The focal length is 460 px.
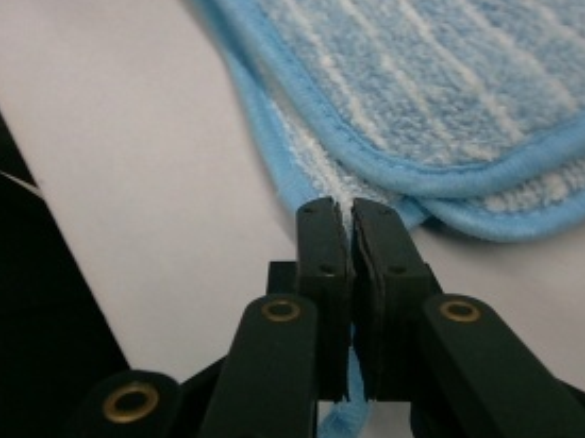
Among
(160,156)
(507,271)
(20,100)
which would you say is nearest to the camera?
(507,271)

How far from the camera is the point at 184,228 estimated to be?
123 millimetres

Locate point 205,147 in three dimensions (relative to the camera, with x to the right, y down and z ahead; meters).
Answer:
(-0.025, -0.020, 0.131)

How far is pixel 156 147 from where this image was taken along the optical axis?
0.446ft

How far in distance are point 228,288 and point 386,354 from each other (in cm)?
5.2

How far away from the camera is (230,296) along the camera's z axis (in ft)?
0.377

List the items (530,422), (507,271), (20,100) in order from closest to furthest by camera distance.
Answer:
1. (530,422)
2. (507,271)
3. (20,100)

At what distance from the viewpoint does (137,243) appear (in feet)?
0.449

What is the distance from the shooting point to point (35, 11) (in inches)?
7.30

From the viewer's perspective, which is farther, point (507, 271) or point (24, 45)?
point (24, 45)

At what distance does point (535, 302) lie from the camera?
0.122 metres

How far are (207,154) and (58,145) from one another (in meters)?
0.066

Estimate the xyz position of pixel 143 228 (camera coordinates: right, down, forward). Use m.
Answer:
(-0.041, 0.003, 0.130)

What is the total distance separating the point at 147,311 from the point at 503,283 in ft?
0.322

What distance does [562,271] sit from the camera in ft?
0.412

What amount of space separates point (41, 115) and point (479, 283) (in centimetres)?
15.6

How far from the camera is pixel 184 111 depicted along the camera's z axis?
0.459 ft

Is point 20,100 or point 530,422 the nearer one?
point 530,422

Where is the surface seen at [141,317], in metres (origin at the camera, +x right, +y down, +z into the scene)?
(-0.045, 0.029, 0.139)

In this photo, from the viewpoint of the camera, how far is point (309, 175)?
0.115 m

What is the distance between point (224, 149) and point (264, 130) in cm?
1.3

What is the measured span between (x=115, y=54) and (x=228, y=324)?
0.346ft

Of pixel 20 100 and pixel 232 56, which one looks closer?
pixel 232 56
